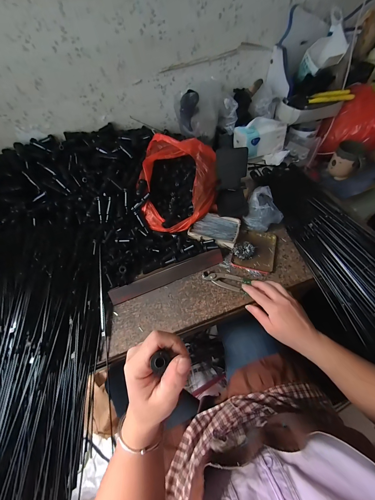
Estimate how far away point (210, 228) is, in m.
0.546
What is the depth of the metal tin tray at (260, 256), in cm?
53.6
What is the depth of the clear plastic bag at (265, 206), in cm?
57.6
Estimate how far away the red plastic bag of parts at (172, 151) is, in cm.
55.3
